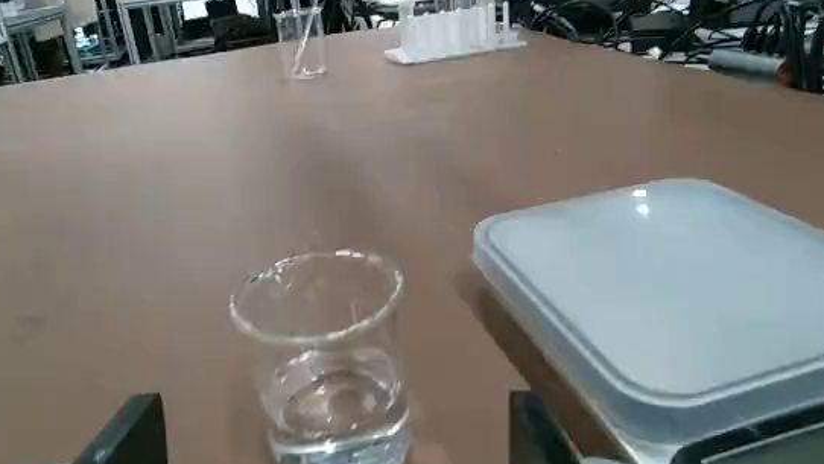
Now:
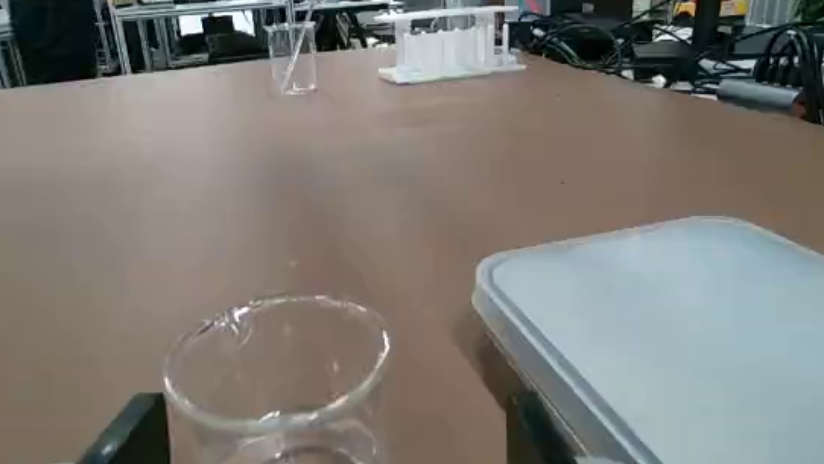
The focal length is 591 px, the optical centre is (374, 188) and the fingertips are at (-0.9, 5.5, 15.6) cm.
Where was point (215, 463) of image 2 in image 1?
[268, 378]
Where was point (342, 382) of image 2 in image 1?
[364, 312]
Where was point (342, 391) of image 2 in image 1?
[365, 317]
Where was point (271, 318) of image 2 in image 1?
[304, 270]
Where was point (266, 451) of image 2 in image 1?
[306, 375]
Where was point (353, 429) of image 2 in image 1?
[374, 357]
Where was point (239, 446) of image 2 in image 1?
[286, 366]
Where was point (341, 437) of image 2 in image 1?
[364, 363]
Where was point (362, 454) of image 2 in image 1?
[381, 374]
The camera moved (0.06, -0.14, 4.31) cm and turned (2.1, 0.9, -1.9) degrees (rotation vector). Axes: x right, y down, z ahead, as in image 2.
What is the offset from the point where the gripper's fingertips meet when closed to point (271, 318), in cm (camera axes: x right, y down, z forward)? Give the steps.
Same point in image 1: (304, 270)
Lens distortion: small
With the camera's turn undone = (304, 270) rotated by (-2.1, -0.9, 1.9) degrees = (291, 290)
Disparity in y = 290 - 318 = -28 px
Pixels from centre = 290 - 188 = 102 px
Depth = (focal length · move down - pixels from centre · move ahead) / disparity = (591 · (-0.14) - 102 · 4.31) / (-28) = (-82.74 - 439.62) / (-28) = -522.36 / (-28) = 18.7 cm
Right of the camera = (x - centre x) · depth / focal length = (271 - 374) · 18.7 / 591 = -3.3 cm
Down from the camera = (y - centre y) · depth / focal length = (318 - 188) · 18.7 / 591 = 4.1 cm
From the fingertips = (right, down, depth) - fingertips = (-3.3, 4.1, 18.7) - (-0.9, 5.5, 15.6) = (-2.4, -1.4, 3.1) cm
Would the fingertips close on that exact spot? no
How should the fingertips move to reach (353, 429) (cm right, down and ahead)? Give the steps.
Same point in image 1: (374, 357)
Lens distortion: small
With the camera's turn undone = (374, 357) rotated by (-2.1, -0.9, 1.9) degrees = (359, 380)
Disparity in y = 380 - 429 = -49 px
Pixels from centre = 380 - 188 = 192 px
Depth = (focal length · move down - pixels from centre · move ahead) / disparity = (591 · (-0.14) - 192 · 4.31) / (-49) = (-82.74 - 827.52) / (-49) = -910.26 / (-49) = 18.6 cm
Right of the camera = (x - centre x) · depth / focal length = (353 - 374) · 18.6 / 591 = -0.7 cm
Down from the camera = (y - centre y) · depth / focal length = (429 - 188) · 18.6 / 591 = 7.6 cm
From the fingertips = (right, down, depth) - fingertips = (-0.7, 7.6, 18.6) - (-0.9, 5.5, 15.6) = (0.2, 2.1, 3.0) cm
Would the fingertips close on that exact spot? no
